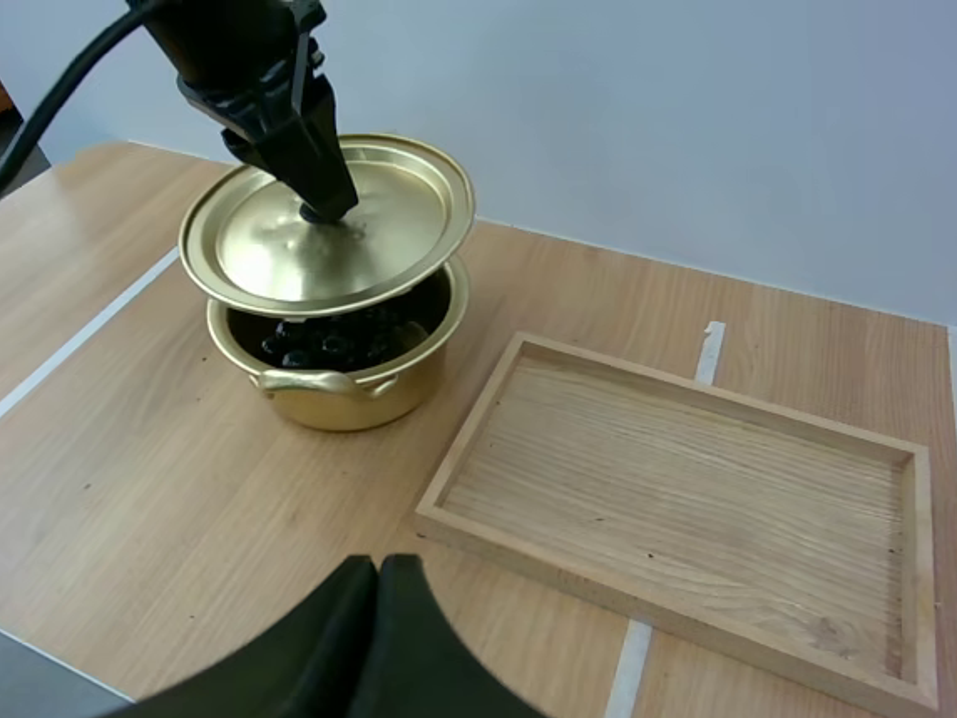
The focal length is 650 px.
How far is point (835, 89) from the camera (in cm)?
39.8
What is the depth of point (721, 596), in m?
0.34
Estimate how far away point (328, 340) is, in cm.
39.5
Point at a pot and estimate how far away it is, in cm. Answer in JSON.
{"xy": [414, 372], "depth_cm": 39.3}
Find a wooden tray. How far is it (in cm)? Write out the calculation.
Location: (753, 528)
Edges: (473, 413), (932, 593)
Span in pixels = sqrt((932 - 473)^2 + (593 - 413)^2) = 493 px
True span ≈ 25.8 cm
Depth = focal length * true span / span in pixels = 650 * 25.8 / 493 = 34.0 cm
